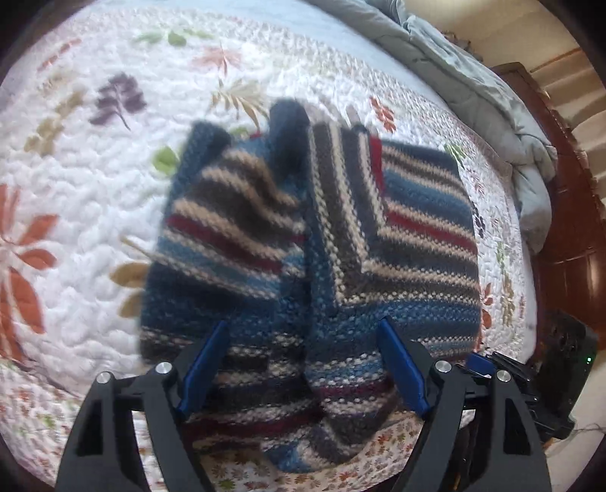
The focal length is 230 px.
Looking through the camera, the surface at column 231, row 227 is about 13.1 cm away.
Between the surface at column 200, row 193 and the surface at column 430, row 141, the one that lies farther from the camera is the surface at column 430, row 141.
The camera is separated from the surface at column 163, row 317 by 10.3 cm.
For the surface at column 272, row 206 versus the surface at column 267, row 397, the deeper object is the surface at column 272, row 206.
